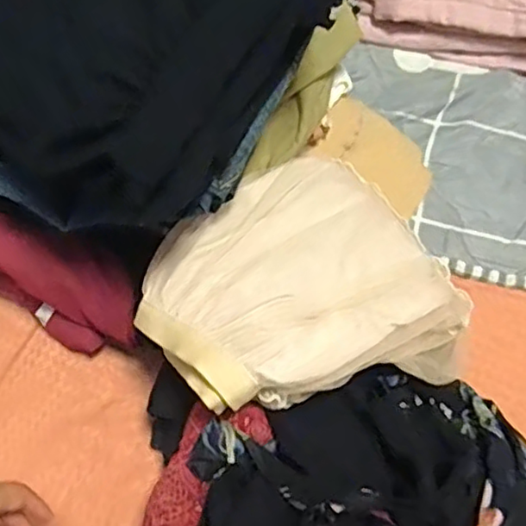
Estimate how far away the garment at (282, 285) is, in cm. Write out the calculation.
Endpoints: (138, 305), (472, 305)
Real size ≈ 29.0 cm
Size in pixels = 472 - 138 = 334 px
Focal length ≈ 630 px
Distance from the camera = focal length · real size / size in pixels = 630 · 29.0 / 334 = 54.7 cm
